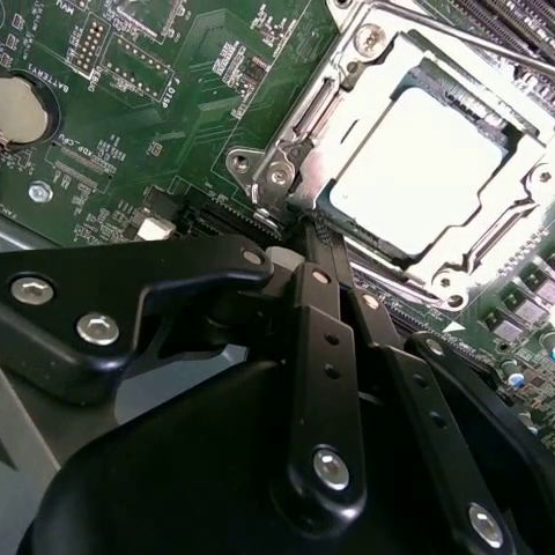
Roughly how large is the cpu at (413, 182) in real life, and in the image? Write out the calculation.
Real size ≈ 4.3 cm
Edge pixels: (375, 233), (464, 118)
Size in the image = √((464 − 375)² + (233 − 118)²) = 145 px
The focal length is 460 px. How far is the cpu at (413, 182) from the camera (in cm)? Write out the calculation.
Distance = focal length × real size ÷ size in the image = 460 × 4.3 ÷ 145 = 13.6 cm
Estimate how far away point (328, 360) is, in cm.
8.8
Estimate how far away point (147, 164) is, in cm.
15.2
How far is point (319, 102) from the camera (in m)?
0.135
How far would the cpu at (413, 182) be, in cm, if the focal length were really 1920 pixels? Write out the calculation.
Distance = focal length × real size ÷ size in the image = 1920 × 4.3 ÷ 145 = 56.9 cm
